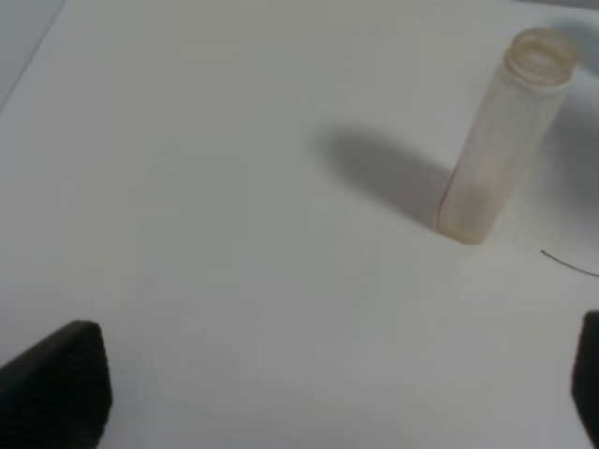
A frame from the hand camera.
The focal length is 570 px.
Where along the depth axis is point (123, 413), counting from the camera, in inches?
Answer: 13.8 inches from the camera.
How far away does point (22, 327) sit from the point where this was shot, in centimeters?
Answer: Looks like 37.9 centimeters.
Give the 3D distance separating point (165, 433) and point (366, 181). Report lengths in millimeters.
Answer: 232 millimeters
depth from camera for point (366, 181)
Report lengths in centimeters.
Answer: Roughly 44.7 centimeters.
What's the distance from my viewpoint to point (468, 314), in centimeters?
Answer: It's roughly 39.4 centimeters from the lens.
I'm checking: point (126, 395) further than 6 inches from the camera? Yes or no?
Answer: yes
